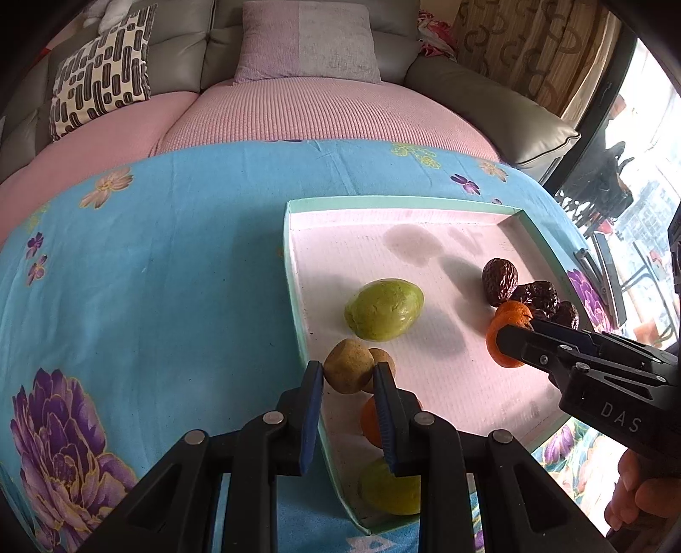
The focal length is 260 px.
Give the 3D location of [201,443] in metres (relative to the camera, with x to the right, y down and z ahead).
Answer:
(-0.044, 0.044, 0.062)

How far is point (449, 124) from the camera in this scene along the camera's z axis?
0.454 m

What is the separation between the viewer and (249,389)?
0.476 ft

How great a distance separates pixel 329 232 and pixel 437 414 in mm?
166

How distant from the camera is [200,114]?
1.125 ft

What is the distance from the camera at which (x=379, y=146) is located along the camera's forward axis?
0.327 m

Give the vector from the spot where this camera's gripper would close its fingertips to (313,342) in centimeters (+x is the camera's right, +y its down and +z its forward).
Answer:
(-2.1, -0.7, 3.7)

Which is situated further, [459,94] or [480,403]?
[459,94]

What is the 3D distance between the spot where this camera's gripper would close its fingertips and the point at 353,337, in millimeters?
45

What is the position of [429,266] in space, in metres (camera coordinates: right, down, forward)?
(0.074, -0.029, 0.219)

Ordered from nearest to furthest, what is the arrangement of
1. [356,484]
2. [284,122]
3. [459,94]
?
[356,484]
[284,122]
[459,94]

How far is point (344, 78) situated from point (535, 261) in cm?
64.7

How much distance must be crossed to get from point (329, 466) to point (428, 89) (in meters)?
0.966

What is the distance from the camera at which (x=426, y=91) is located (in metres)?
0.623

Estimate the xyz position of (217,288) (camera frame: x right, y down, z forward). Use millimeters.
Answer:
(-94, -8, 176)

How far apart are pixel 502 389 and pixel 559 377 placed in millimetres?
93

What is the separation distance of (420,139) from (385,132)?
7.0 centimetres

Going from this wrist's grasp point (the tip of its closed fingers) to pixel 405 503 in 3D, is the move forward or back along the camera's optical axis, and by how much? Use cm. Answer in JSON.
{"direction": "back", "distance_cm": 3.5}

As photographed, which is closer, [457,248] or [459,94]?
[457,248]

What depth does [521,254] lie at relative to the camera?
26.1 centimetres

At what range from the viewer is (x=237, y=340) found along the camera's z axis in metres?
0.160

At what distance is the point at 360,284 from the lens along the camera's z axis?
197 mm

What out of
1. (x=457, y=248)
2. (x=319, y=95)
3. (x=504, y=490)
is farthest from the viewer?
(x=319, y=95)

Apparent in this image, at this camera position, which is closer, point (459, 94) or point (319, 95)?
point (319, 95)

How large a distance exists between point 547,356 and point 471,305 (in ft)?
0.354

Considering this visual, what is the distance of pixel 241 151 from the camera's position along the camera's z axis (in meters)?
0.266

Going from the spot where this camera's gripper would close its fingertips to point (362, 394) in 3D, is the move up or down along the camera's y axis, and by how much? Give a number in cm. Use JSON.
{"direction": "down", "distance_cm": 2.4}
